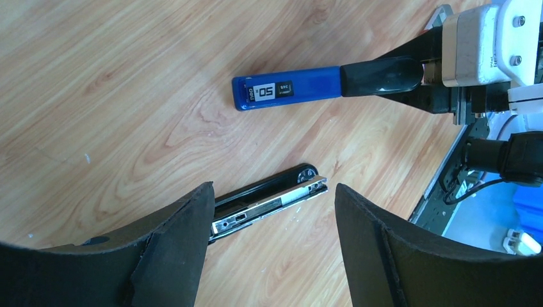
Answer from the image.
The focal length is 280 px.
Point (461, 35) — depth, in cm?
Roughly 15.4 cm.
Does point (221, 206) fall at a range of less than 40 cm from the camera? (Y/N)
Y.
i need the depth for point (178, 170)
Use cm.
Roughly 24.6 cm.
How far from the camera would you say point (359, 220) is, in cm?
Roughly 10.6 cm.
